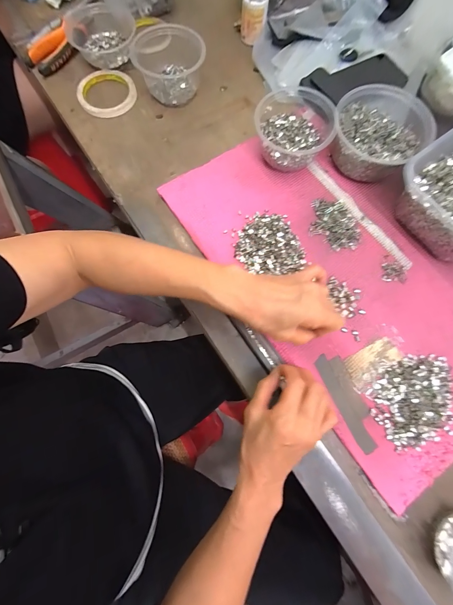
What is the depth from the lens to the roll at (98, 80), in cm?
45.6
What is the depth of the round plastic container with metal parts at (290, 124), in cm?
40.0
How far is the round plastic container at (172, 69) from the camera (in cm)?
44.6
